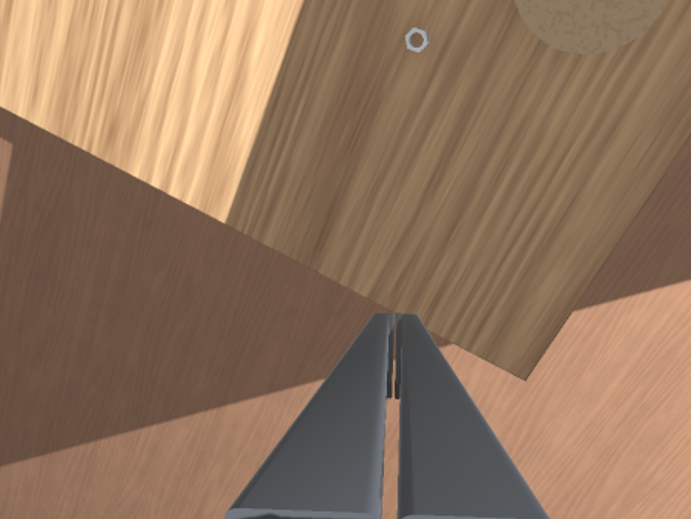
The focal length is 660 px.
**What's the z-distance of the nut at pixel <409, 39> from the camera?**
Its depth is about 38.9 centimetres.

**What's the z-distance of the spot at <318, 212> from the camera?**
Its depth is about 45.9 centimetres.

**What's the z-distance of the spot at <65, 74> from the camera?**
Its depth is about 47.5 centimetres.

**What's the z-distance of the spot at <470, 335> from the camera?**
Its depth is about 46.2 centimetres.

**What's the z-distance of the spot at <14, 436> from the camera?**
Its depth is about 161.9 centimetres.

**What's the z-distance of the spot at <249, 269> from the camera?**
Its depth is about 124.2 centimetres.

